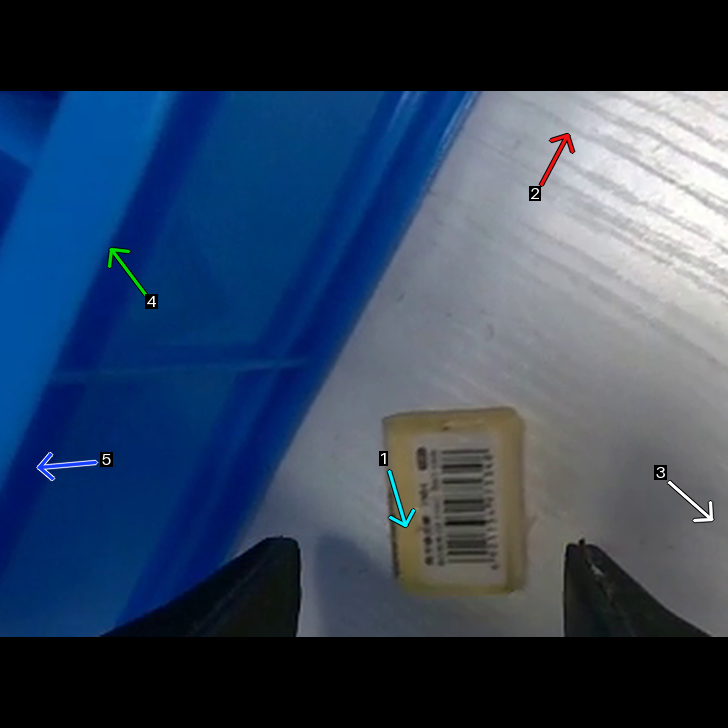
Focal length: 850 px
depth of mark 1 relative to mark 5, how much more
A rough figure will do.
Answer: About 48 millimeters
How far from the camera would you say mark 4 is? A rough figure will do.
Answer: About 86 millimeters
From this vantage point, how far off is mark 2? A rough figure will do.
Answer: About 149 millimeters
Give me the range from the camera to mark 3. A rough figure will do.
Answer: About 141 millimeters
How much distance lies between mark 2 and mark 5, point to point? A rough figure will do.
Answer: About 102 millimeters
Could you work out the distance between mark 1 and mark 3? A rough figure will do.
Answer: About 54 millimeters
